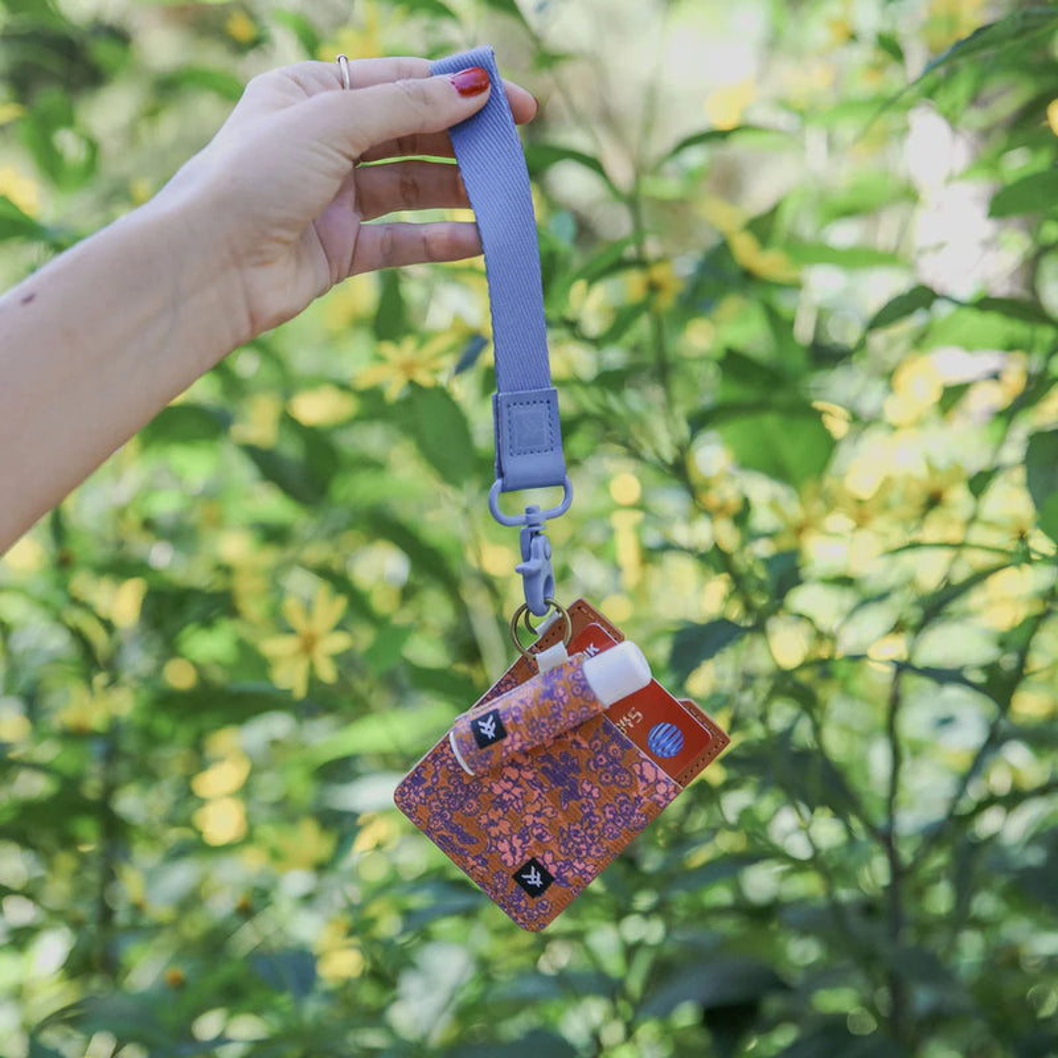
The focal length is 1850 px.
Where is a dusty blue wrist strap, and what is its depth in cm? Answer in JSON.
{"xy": [515, 316], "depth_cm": 61.4}
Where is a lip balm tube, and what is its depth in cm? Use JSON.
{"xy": [546, 705], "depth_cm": 59.2}
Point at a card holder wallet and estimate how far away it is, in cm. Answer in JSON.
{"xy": [550, 795], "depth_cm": 61.3}
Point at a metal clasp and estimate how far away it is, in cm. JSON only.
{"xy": [533, 545], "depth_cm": 60.3}
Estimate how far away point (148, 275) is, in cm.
59.5
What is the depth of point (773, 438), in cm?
83.2
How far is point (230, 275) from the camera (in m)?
0.623
